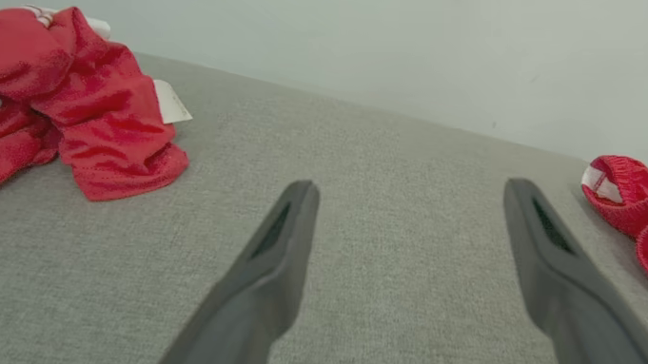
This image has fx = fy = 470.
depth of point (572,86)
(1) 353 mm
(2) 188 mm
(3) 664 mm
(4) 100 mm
3
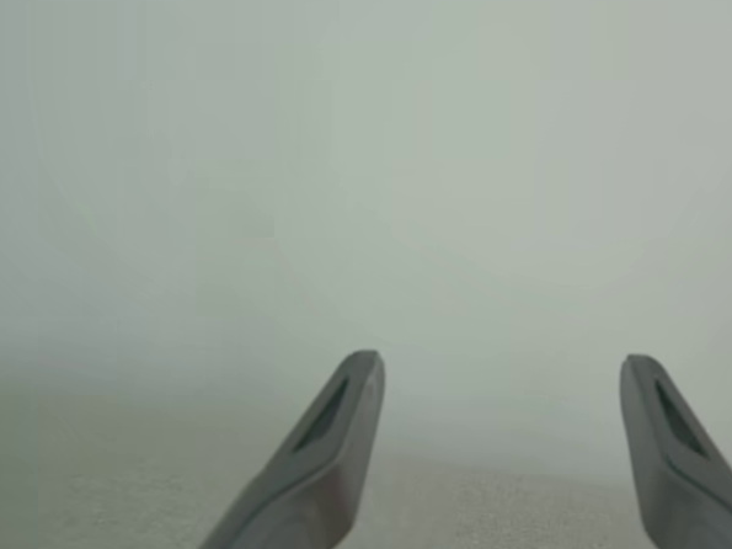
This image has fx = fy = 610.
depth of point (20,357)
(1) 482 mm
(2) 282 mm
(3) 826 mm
3
